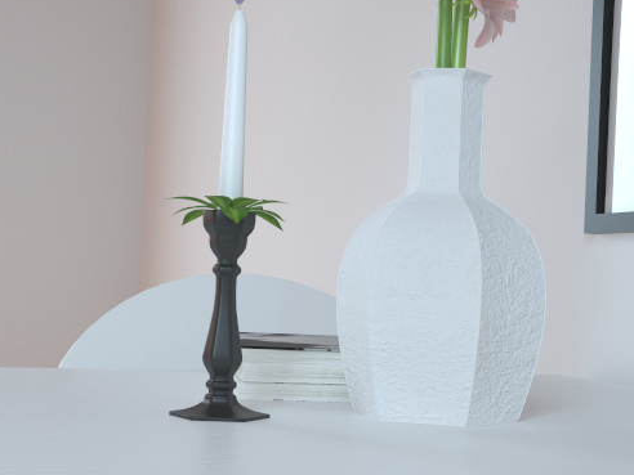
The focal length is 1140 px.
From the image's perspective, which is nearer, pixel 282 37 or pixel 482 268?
pixel 482 268

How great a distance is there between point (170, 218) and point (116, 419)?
94.1 inches

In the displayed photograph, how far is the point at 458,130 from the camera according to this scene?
0.78 meters

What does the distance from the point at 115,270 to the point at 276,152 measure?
1.19 m

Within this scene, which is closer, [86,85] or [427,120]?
[427,120]

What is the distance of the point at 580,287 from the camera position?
51.3 inches

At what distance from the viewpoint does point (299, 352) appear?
2.85ft

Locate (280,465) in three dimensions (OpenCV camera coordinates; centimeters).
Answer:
(-2, 11, 55)

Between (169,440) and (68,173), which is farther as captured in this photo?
(68,173)

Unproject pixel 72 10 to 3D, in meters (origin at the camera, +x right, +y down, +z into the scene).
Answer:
(-0.70, -0.65, 3.34)

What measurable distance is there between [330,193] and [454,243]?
130 centimetres

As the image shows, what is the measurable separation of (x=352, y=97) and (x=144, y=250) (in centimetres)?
150

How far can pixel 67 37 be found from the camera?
10.9 ft

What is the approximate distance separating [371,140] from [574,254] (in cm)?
62

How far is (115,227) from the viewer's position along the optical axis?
3.37 m

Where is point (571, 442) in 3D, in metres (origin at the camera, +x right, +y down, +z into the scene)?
(0.15, 0.12, 0.68)

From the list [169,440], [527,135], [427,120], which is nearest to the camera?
[169,440]

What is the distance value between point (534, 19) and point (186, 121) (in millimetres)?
1670

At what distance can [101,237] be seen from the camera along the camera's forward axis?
3348 mm

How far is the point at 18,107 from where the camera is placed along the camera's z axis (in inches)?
129

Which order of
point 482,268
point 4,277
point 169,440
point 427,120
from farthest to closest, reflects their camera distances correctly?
point 4,277 → point 427,120 → point 482,268 → point 169,440

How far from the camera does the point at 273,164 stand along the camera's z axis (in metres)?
2.33

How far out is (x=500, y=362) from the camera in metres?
0.75
